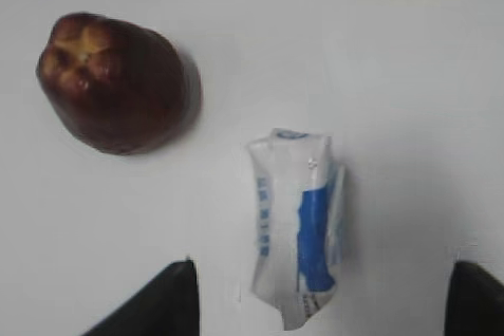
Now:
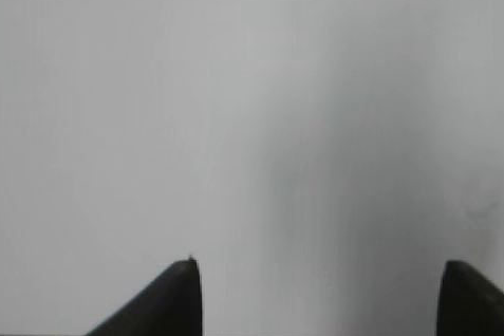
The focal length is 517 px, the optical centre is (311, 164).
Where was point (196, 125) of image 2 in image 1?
out of view
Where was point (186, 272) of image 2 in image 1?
on the gripper
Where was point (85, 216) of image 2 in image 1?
out of view
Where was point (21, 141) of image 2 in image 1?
out of view
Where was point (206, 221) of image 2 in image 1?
out of view
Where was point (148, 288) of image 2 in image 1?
on the gripper
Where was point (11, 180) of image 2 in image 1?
out of view
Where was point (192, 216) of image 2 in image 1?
out of view
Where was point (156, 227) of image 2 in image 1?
out of view
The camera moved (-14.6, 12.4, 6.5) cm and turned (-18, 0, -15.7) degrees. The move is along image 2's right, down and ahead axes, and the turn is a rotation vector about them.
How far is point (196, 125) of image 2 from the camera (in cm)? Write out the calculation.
Same point in image 1: out of view, so can't triangulate
Depth by eye ≈ 26.5 cm
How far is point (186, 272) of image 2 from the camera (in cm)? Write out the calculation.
Same point in image 1: it moves with the camera, so can't triangulate
Depth by eye ≈ 11.0 cm
